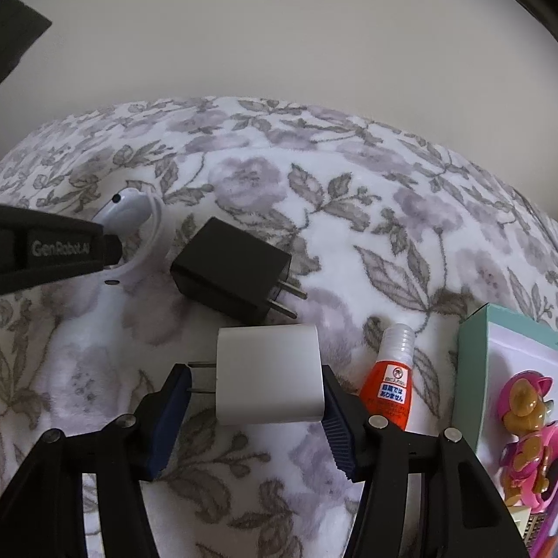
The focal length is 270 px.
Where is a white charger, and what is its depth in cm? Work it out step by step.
Position in the image: (266, 368)
Edges: (254, 326), (258, 423)
Size in the image = √((258 − 254)² + (423 − 326)²) = 97 px
True size ≈ 4.1 cm
Depth = focal length × true size ÷ size in the image = 270 × 4.1 ÷ 97 = 11.4 cm
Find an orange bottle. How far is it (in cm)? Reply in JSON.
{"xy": [385, 394], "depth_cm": 10.3}
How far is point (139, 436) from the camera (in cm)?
7.1
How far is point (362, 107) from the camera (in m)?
0.26
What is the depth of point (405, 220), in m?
0.17
